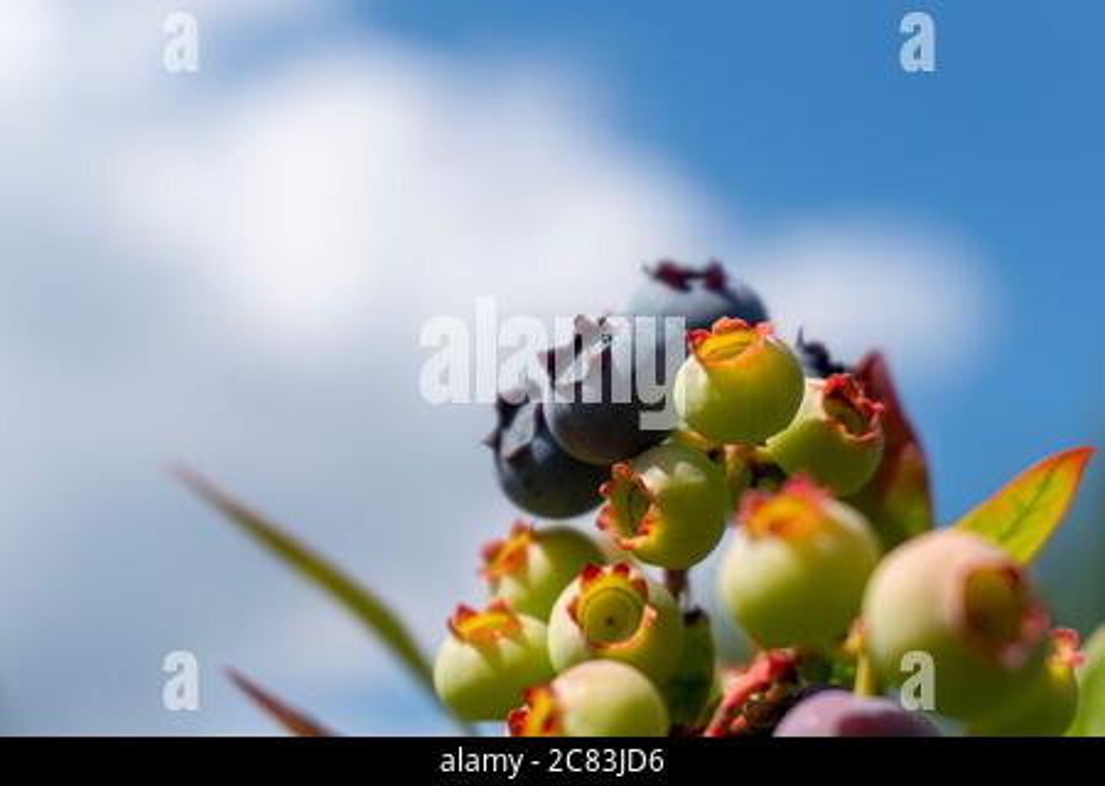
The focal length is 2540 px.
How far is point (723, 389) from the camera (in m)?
0.180
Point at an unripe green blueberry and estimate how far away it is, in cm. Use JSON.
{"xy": [956, 620], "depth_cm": 14.4}
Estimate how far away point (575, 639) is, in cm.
18.1
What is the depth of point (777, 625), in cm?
15.5
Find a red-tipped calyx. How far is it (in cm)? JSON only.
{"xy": [784, 509], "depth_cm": 15.4}
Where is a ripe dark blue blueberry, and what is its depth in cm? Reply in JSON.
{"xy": [853, 718], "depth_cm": 15.1}
